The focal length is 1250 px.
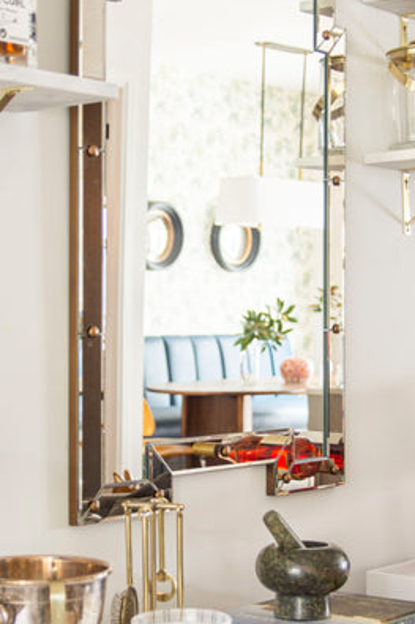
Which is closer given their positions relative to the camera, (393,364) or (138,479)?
(138,479)

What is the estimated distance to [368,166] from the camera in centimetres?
234

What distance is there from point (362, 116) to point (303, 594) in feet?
3.16

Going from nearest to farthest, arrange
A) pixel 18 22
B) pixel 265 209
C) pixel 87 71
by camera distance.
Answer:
pixel 18 22, pixel 87 71, pixel 265 209

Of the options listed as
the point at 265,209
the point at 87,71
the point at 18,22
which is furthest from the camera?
the point at 265,209

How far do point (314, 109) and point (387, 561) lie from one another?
0.86m

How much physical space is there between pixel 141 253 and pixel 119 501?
0.36 metres

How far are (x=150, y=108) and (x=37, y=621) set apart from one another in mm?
821

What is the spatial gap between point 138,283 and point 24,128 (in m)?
0.28

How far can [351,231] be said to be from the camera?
229cm

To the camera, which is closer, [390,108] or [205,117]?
[205,117]

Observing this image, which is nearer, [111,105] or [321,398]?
[111,105]

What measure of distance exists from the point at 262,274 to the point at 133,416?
379 millimetres

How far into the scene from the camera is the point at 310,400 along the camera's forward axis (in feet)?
7.12

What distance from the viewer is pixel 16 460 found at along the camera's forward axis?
169 cm

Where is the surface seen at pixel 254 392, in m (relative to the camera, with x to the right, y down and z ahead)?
(0.08, 0.13, 2.05)

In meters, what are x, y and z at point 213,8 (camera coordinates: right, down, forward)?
(0.01, -0.48, 1.95)

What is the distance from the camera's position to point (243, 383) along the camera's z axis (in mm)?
2027

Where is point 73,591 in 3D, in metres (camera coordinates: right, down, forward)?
(-0.15, 0.31, 1.37)

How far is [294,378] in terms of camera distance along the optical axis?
2.15 meters

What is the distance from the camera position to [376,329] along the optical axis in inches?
92.7

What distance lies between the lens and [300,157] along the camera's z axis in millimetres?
2144

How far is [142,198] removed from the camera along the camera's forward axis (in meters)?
1.82
